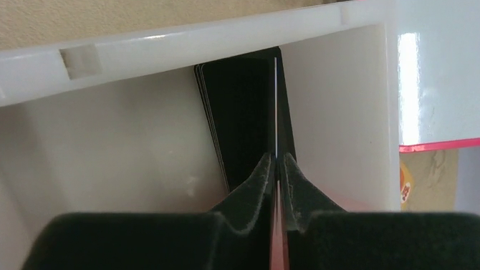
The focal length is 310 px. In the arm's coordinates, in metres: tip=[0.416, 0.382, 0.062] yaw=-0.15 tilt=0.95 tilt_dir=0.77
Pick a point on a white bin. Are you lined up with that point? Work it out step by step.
White bin: at (92, 142)
Going straight down, the gripper lands at: (232, 142)
Offset right in the picture: about -0.069 m
Offset up in the picture: about 0.010 m
Picture right, in the arm's axes = (cos(yaw), sin(yaw)) = (cos(-0.15), sin(-0.15)) = (0.989, -0.149)
Picture up, in the arm's axes = (-sin(yaw), cos(yaw)) = (0.149, 0.989)
Move = offset right * picture right + offset up * picture up = -0.069 * (0.989, -0.149) + 0.010 * (0.149, 0.989) = (-0.067, 0.020) m
New position = tip + move = (0.416, 0.382) + (-0.067, 0.020) = (0.349, 0.402) m
Distance to move = sqrt((-0.067)^2 + 0.020^2) = 0.070 m
Lined up (within 0.02 m)? 0.070 >= 0.02, so no
